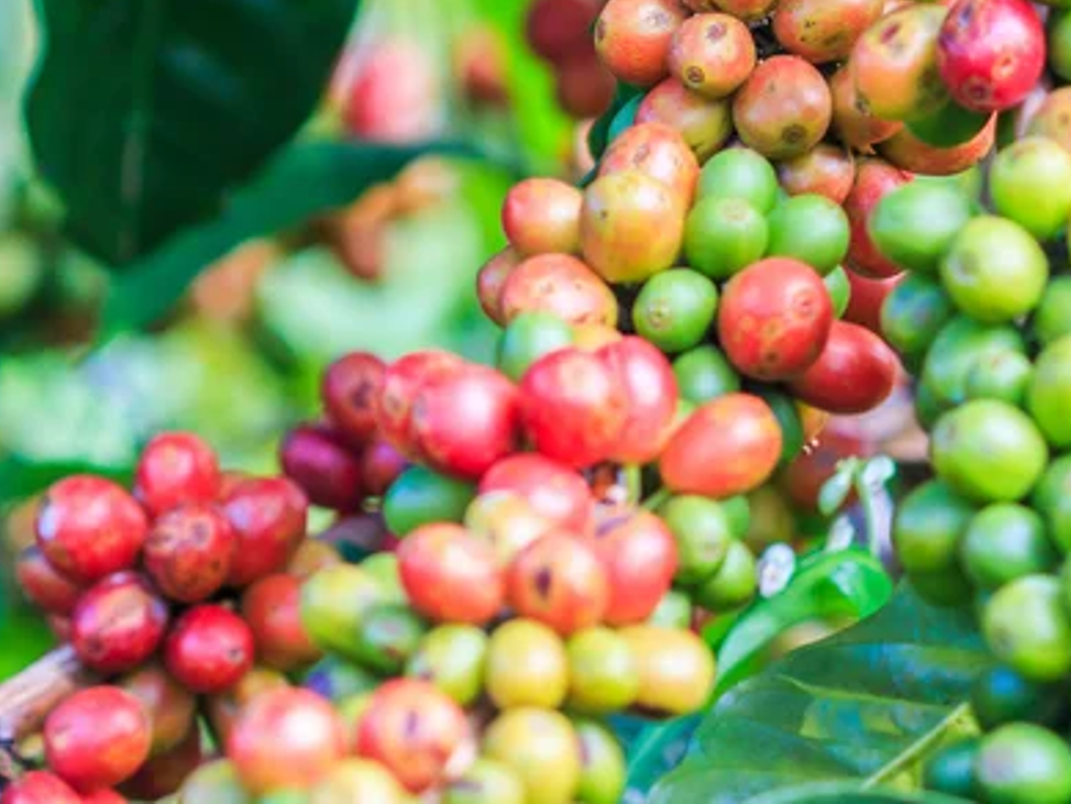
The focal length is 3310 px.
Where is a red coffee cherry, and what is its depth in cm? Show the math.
Location: (284, 739)
Edge pixels: (229, 755), (342, 725)
Size in the image = sqrt((342 - 229)^2 + (755 - 725)^2) = 117 px
Actual size ≈ 1.3 cm
Distance = focal length * actual size / size in the image = 3310 * 1.3 / 117 = 36.8 cm
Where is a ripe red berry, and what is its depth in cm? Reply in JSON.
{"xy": [992, 48], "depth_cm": 37.5}
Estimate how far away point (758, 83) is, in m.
0.41
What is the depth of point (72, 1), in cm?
57.4
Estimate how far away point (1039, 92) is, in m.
0.39
